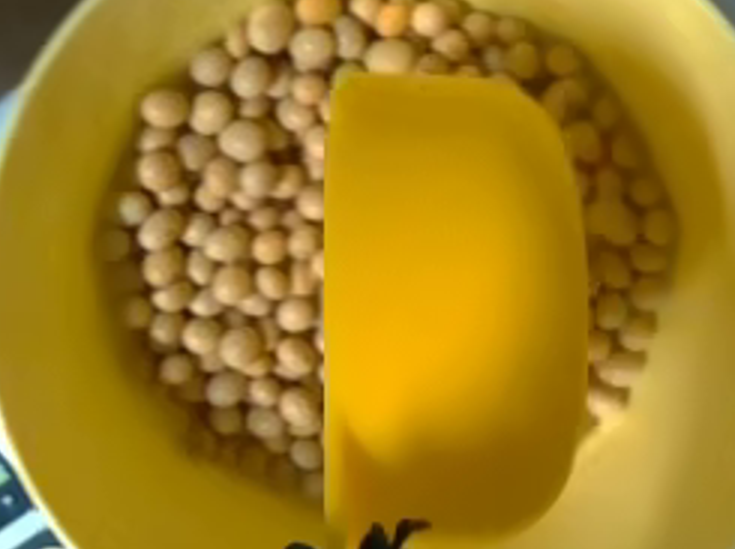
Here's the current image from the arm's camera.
<question>how long is the bright yellow scoop actually, not in the image
Use centimeters.</question>
<answer>5 cm</answer>
<question>What's the grasp width for the bright yellow scoop? Use centimeters.</question>
<answer>3 cm</answer>
<question>depth from camera for the bright yellow scoop
Use centimeters.</question>
<answer>11 cm</answer>
